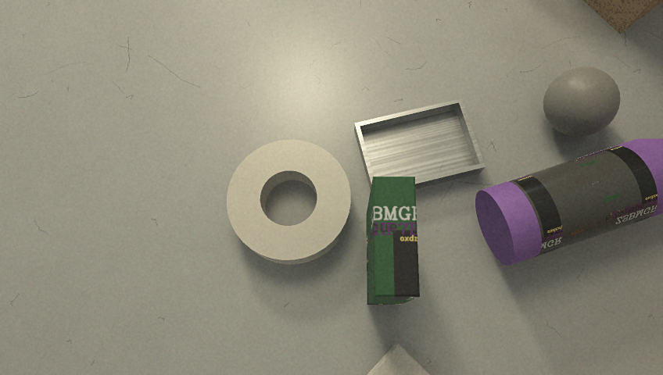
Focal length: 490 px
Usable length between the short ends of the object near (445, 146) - 61 mm
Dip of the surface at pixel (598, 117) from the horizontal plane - 52°
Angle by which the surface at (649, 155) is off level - 23°
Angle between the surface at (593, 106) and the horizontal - 34°
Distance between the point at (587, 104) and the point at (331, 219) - 152 mm
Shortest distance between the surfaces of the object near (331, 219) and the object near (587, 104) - 122 mm
